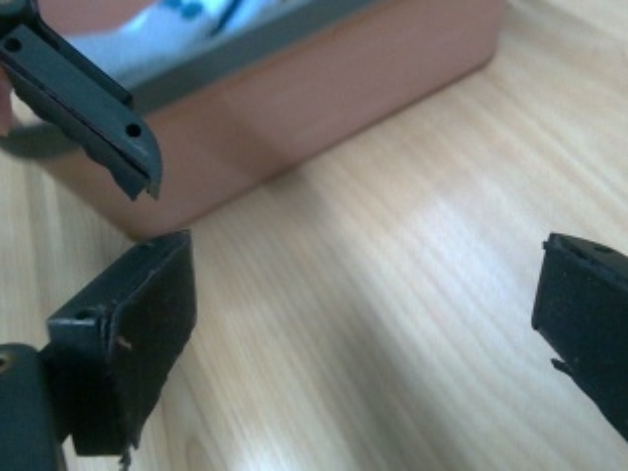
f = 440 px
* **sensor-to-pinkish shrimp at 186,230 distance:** Not found.
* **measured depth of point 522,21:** 26.8 centimetres.
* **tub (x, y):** 298,107
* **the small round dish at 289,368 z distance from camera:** Can't see any small round dish.
